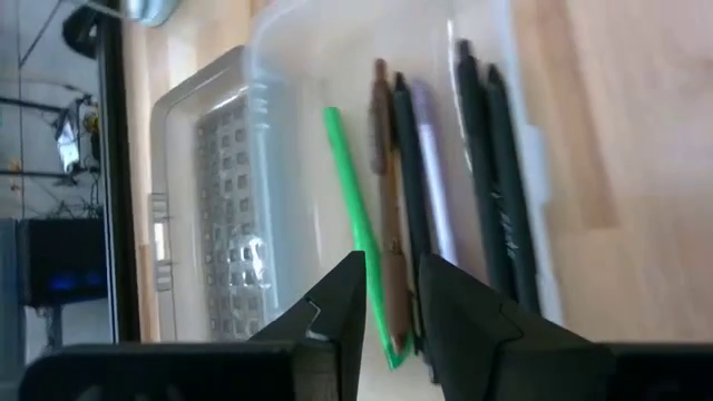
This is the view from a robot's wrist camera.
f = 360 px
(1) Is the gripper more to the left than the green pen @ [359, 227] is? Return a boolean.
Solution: false
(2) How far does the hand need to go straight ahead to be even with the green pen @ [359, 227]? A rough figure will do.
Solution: Along the tool axis, the green pen @ [359, 227] sits beyond the tool tip by 7 centimetres.
